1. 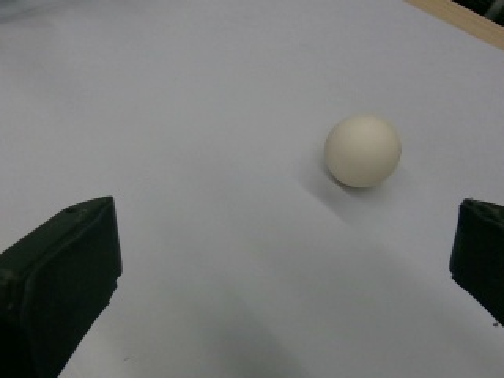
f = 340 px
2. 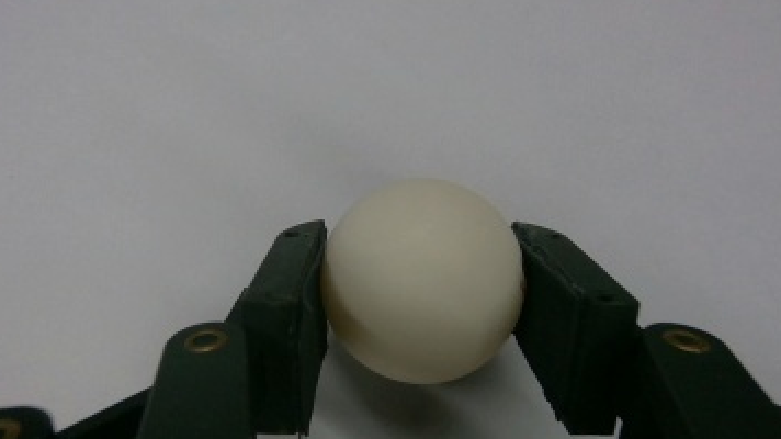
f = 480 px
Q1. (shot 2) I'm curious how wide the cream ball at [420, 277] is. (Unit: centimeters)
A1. Maybe 3.4 cm.

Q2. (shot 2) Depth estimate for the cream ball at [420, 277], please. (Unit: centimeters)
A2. About 7.1 cm from the camera.

